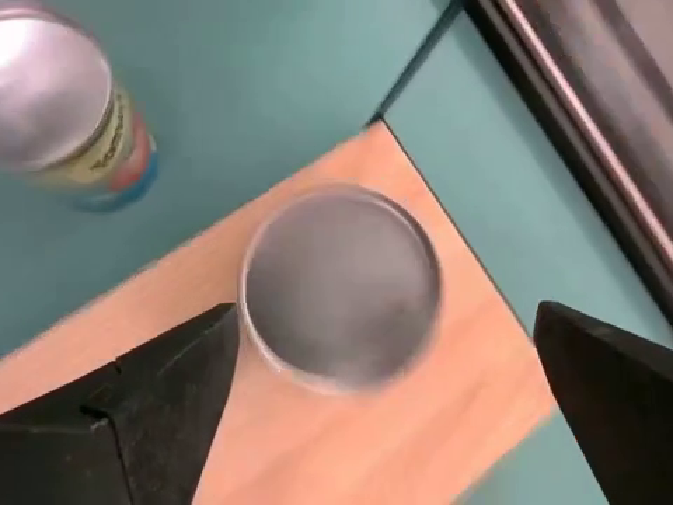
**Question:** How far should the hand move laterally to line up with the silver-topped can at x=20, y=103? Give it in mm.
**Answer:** Around 137 mm to the left.

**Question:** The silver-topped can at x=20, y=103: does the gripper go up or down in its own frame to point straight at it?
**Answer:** Move up.

